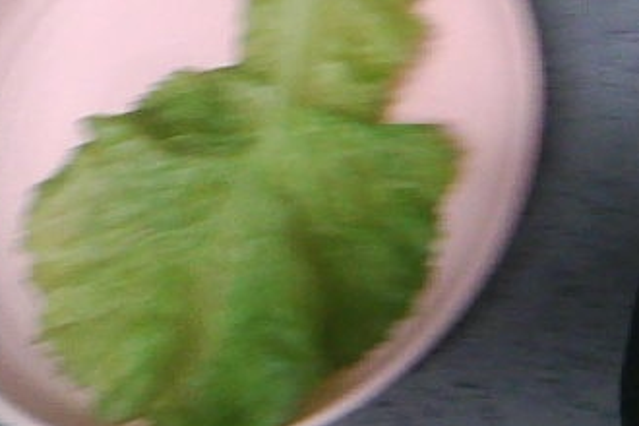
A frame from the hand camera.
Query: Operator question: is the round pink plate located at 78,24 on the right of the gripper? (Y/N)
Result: N
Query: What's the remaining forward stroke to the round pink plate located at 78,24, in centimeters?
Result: Roughly 22.4 cm
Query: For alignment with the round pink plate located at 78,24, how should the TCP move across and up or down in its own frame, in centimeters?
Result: Left 7.9 cm, down 2.7 cm
